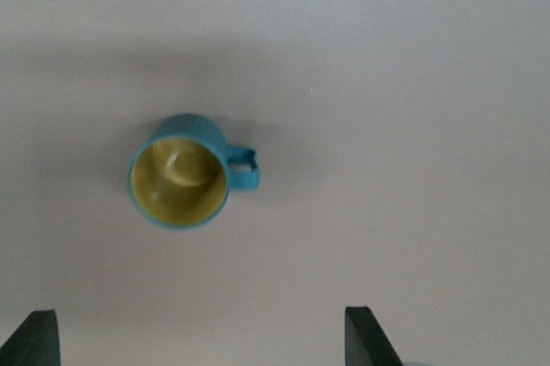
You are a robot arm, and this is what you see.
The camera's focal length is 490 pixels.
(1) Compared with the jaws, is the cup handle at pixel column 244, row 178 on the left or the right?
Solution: The answer is right.
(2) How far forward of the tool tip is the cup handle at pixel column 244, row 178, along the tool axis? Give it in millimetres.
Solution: 274 mm or so.
